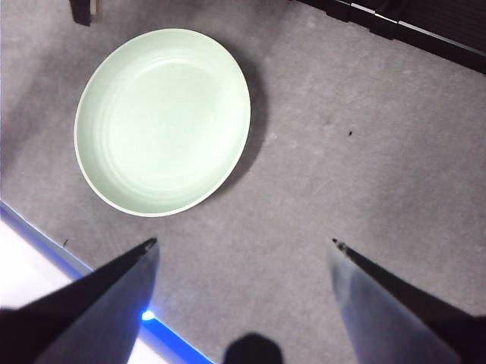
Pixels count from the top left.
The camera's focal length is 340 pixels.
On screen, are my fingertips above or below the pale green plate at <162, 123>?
In the 2D image, the fingertips are below the pale green plate at <162, 123>.

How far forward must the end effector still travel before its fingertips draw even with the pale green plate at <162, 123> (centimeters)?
26.0 centimeters ahead.

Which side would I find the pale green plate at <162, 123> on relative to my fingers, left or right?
I'd say left.

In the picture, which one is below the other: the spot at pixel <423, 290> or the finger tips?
In the picture, the spot at pixel <423, 290> is below the finger tips.

